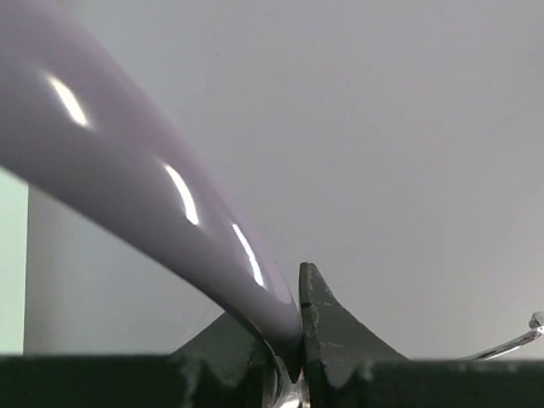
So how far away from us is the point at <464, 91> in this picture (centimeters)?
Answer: Looks like 78.7 cm.
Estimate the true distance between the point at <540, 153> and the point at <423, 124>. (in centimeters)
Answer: Roughly 21.0 cm.
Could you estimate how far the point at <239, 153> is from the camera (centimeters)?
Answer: 78.9 cm, roughly.
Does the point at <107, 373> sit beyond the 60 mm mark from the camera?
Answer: No.
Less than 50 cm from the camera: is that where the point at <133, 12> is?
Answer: No.
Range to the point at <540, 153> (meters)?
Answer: I'd say 0.785 m.
